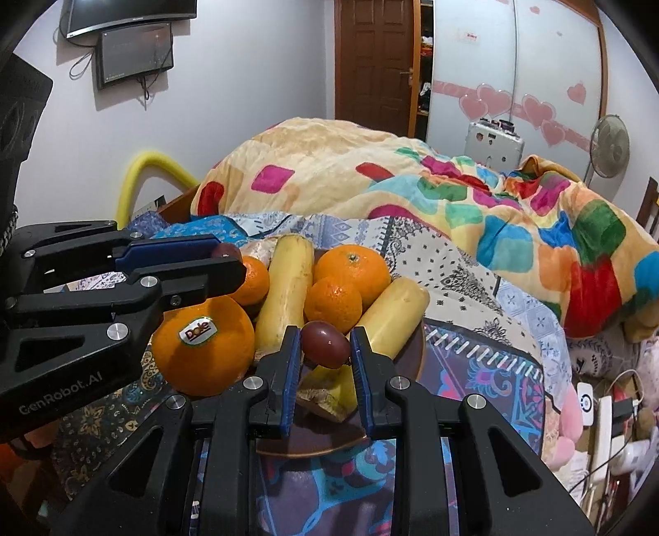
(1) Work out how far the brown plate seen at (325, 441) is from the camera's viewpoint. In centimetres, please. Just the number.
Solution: 11.7
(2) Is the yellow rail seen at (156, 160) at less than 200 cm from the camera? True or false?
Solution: True.
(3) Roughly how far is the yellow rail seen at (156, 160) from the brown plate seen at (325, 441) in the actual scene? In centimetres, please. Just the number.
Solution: 135.4
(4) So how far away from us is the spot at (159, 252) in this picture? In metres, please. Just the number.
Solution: 0.104
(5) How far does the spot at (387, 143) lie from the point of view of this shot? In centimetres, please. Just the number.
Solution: 74.2
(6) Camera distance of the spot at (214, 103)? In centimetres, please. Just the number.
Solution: 117.2
